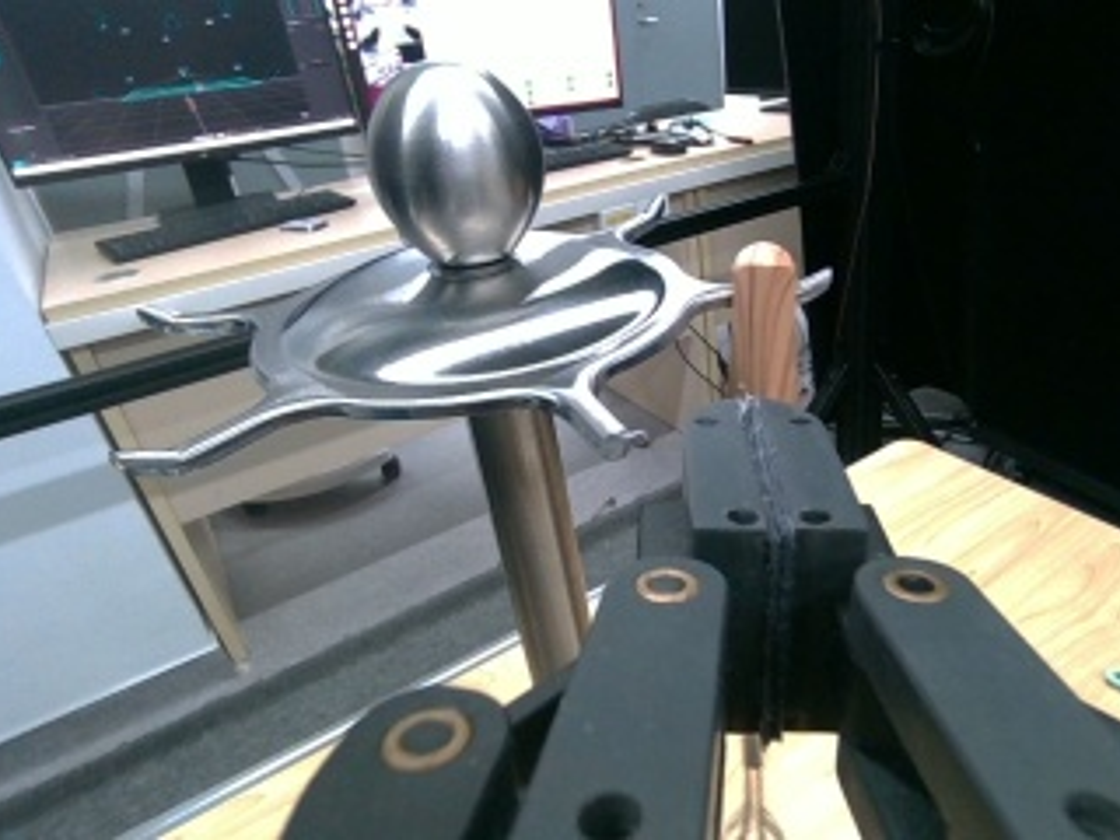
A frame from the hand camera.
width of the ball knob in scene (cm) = 3.0
